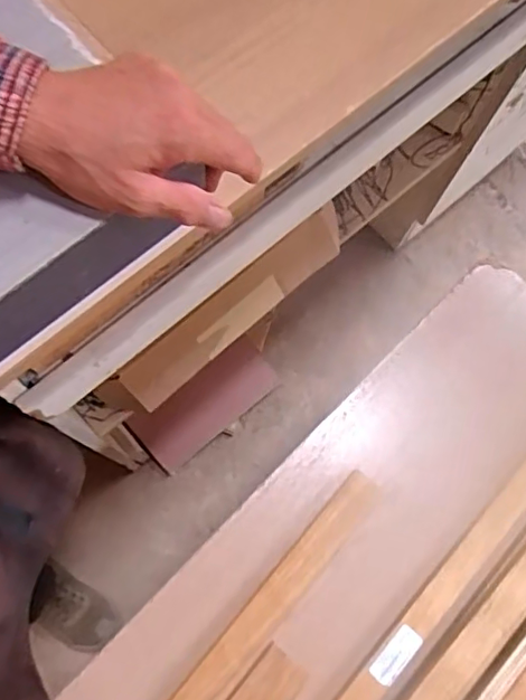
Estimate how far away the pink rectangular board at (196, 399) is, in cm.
127.1
